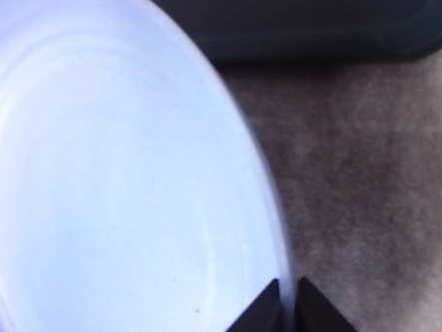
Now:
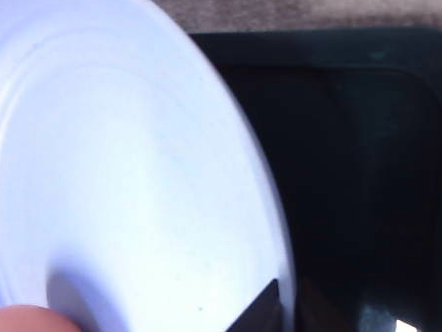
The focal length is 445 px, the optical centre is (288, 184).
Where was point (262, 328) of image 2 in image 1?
on the gripper
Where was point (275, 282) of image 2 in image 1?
on the gripper
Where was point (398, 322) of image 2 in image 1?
out of view
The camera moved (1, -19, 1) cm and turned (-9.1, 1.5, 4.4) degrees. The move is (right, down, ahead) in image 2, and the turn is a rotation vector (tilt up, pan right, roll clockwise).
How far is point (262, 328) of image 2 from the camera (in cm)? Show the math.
In image 1: it moves with the camera, so can't triangulate
Estimated depth ~ 9.2 cm
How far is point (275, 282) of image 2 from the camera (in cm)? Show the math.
In image 1: it moves with the camera, so can't triangulate
Estimated depth ~ 12.0 cm
